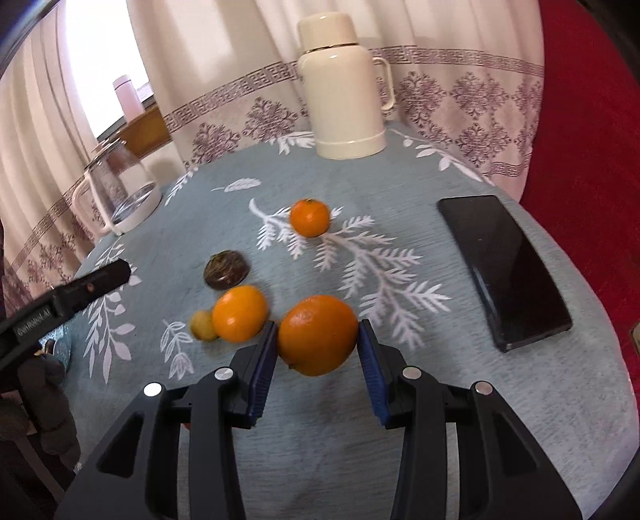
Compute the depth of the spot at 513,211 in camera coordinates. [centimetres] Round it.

It's about 20 centimetres away.

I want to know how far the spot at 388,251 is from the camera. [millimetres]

About 206 millimetres.

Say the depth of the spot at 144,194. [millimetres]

About 439 millimetres from the camera.

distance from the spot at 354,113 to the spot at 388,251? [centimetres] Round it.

That's roughly 24 centimetres.

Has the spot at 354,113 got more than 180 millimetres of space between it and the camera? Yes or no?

yes

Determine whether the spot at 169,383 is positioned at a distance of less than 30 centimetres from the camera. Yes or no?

yes

